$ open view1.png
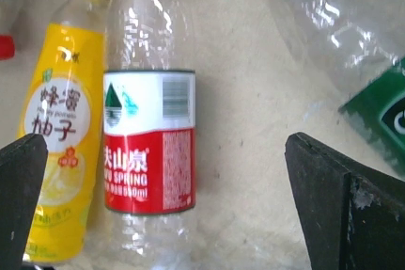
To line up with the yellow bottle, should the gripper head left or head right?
left
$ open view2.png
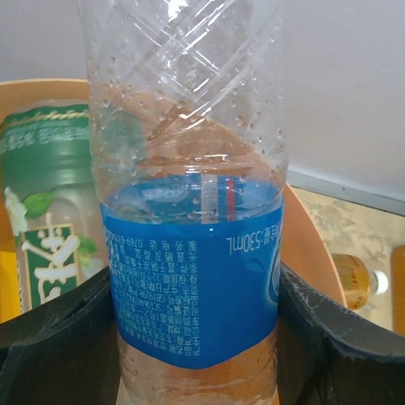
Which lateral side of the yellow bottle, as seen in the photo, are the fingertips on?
left
